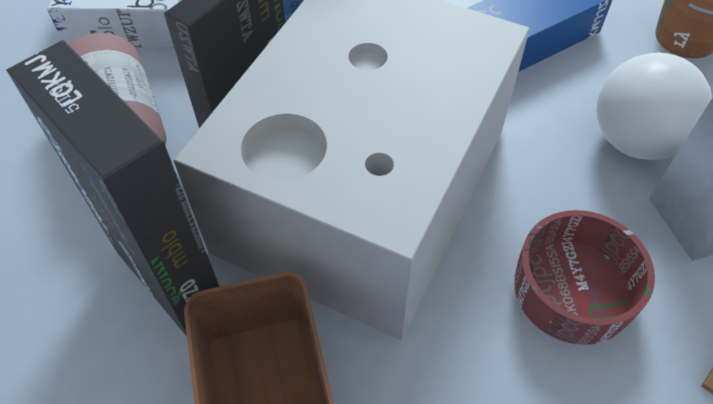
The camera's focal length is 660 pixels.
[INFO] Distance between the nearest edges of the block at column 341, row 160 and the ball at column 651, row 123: 0.05 metres
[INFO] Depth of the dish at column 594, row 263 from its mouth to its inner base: 0.02 metres
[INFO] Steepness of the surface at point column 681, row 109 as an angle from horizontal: 47 deg
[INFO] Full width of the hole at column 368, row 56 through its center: 0.02 metres
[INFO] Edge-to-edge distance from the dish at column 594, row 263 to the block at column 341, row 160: 0.04 metres
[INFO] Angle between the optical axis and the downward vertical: 34 deg
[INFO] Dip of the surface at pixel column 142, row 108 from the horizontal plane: 45 deg
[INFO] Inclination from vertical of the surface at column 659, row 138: 13 deg
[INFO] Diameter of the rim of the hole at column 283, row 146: 0.04 metres
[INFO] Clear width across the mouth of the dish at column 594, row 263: 0.05 metres
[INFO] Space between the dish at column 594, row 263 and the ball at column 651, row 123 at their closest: 0.05 metres
